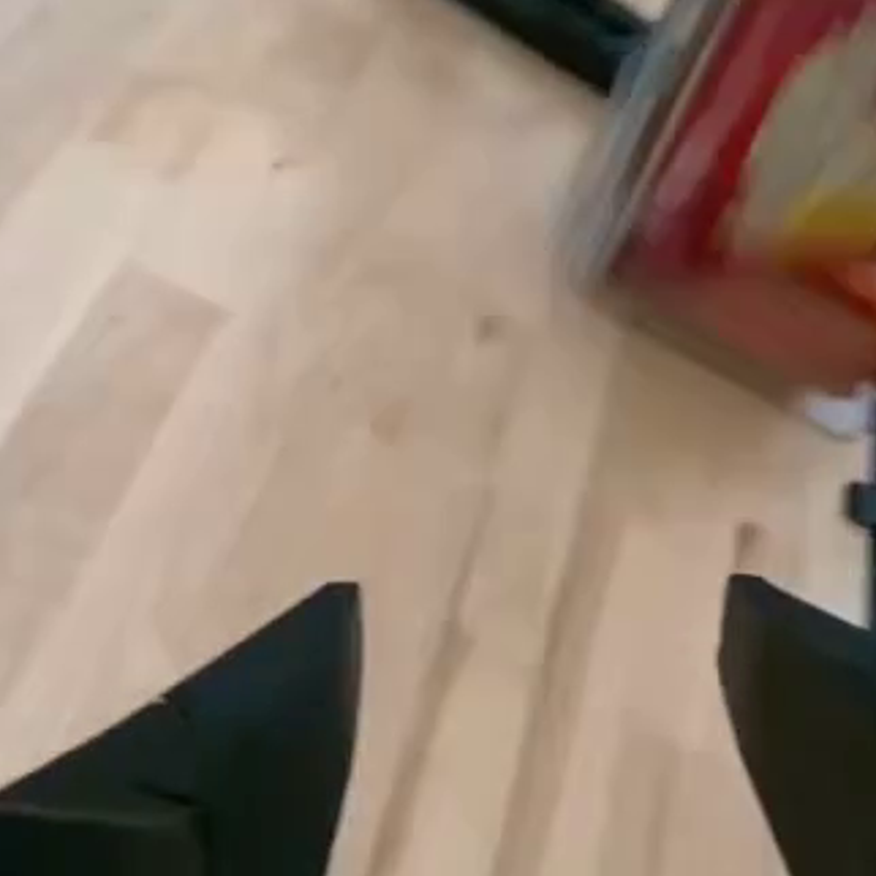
The side offset from the fingertips to the popcorn bag at (738, 197) works out to 11.1 centimetres right.
Looking through the wrist camera, the vertical separation between the gripper's forward line and the popcorn bag at (738, 197) is 3.4 centimetres up.
The distance from the camera to the popcorn bag at (738, 197) comes out to 39.0 centimetres.
